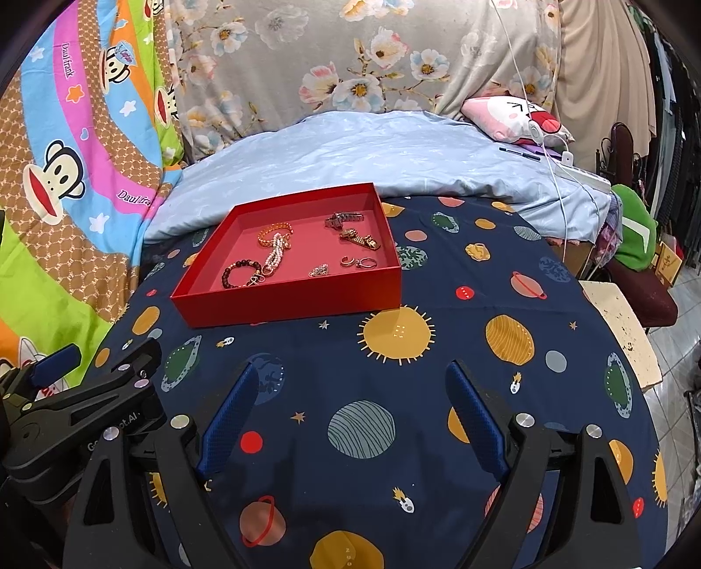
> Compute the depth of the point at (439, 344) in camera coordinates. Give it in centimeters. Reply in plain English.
The z-distance from the camera to the point at (439, 344) is 23 cm.
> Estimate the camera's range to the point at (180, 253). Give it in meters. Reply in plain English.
The z-distance from the camera to the point at (180, 253) is 0.44 m.
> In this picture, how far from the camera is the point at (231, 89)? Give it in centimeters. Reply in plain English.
The distance from the camera to the point at (231, 89) is 84 cm.
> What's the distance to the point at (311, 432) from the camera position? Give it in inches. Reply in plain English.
The point at (311, 432) sits 7 in from the camera.
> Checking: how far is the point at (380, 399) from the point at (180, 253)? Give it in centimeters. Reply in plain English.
Taking depth into account, the point at (380, 399) and the point at (180, 253) are 46 cm apart.
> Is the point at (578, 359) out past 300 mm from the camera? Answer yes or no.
no
